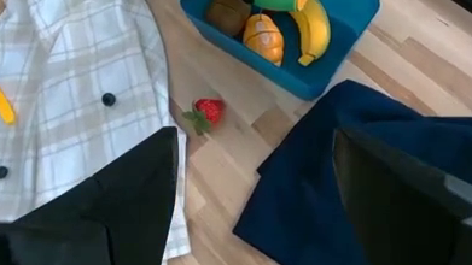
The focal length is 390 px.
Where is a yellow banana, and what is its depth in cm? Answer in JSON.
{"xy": [313, 28], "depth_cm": 43.4}
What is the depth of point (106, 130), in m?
0.433
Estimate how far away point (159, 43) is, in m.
0.485
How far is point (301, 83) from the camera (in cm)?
38.6
